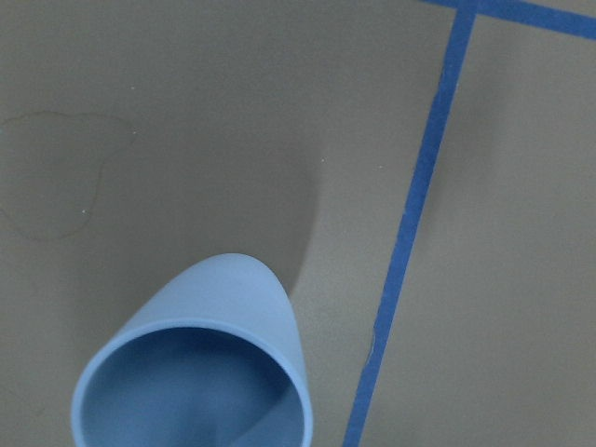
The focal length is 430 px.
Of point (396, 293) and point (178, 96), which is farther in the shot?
point (396, 293)

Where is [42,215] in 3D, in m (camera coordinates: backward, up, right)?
(-0.235, 0.004, -0.140)

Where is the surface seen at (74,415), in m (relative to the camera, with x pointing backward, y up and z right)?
(-0.142, -0.064, -0.074)

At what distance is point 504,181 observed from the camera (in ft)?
0.77

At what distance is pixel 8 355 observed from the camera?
255 millimetres

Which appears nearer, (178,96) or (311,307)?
(178,96)

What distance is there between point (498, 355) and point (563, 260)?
0.07 m

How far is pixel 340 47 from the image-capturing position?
21.6cm

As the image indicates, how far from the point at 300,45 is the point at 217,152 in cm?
6.9

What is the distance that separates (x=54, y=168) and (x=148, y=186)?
0.165 ft

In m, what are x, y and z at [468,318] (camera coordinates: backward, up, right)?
(-0.253, -0.057, 0.101)

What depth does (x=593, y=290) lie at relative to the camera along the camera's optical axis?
25.0cm

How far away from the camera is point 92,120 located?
0.22 metres

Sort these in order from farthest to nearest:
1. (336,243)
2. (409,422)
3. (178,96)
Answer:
(409,422) → (336,243) → (178,96)

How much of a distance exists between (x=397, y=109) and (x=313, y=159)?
5.1 cm

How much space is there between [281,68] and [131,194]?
0.342 ft

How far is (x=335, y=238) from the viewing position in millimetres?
240

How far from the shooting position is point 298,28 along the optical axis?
0.702ft

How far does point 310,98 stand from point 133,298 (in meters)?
0.15

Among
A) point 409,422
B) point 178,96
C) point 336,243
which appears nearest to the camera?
point 178,96

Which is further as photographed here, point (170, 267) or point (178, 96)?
point (170, 267)

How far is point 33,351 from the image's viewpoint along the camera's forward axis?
0.25 metres

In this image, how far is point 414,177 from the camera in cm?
23.3
